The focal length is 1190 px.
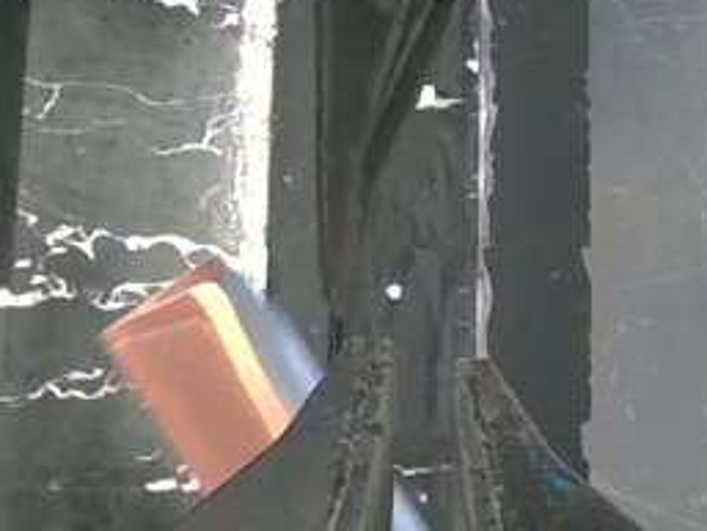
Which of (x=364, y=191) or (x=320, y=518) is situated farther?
(x=364, y=191)

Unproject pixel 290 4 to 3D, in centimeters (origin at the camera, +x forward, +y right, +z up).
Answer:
(53.0, -2.7, 11.6)

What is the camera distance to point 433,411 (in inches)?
20.72

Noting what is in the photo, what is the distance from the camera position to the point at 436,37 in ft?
0.874

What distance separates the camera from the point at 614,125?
0.566 metres

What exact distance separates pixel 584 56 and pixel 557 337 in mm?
137

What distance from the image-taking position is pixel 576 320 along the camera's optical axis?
54.7 centimetres

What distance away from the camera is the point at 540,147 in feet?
1.814

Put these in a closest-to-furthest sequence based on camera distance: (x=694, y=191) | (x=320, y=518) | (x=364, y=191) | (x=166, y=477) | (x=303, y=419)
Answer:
(x=320, y=518)
(x=303, y=419)
(x=364, y=191)
(x=166, y=477)
(x=694, y=191)

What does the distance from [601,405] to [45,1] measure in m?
0.302

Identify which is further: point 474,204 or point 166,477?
point 474,204

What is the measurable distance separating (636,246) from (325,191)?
34.9 cm

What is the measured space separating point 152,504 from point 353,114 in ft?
0.968

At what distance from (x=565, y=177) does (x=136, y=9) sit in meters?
0.208

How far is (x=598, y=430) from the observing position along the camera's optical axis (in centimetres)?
54.4

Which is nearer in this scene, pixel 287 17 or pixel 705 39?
pixel 287 17

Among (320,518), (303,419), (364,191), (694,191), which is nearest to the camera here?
(320,518)

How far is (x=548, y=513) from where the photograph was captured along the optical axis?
3.57 inches

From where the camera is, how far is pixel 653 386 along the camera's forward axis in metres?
0.555

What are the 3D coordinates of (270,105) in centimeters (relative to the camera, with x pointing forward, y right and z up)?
(52.0, -3.5, 7.0)

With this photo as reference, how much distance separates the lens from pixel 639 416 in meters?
0.550

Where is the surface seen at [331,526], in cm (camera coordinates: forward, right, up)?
(8.8, -0.1, -1.9)

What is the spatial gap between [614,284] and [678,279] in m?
0.034
